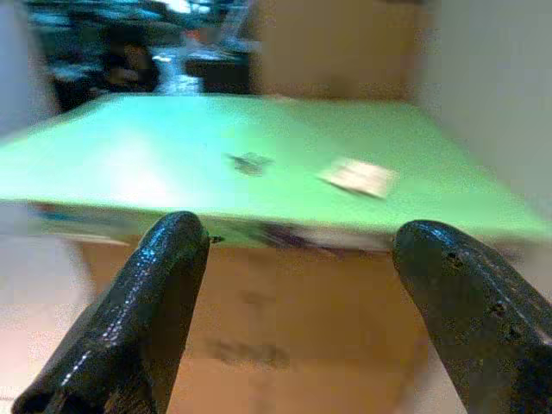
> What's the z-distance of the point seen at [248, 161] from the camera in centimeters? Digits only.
41.9
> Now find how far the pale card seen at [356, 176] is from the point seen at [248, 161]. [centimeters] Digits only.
12.8
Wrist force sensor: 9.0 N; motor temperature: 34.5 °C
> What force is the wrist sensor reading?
The wrist force sensor reads 9.0 N.
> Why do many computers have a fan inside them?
The fan moves air to carry heat away from parts such as the processor so they don't overheat.
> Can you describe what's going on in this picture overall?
A blurry view shows a bright green surface with a small dark object and a pale, flat, card-like item lying on it. Two dark gripper fingers reach in from the bottom corners, and brown cardboard is visible below the surface. The background is cluttered and dim on the left, with a brown panel and a pale wall further right.
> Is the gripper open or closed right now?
The gripper is open.
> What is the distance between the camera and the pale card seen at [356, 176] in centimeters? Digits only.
38.8
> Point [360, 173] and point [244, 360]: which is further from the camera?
point [244, 360]
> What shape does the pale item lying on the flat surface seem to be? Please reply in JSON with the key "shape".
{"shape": "rectangular"}
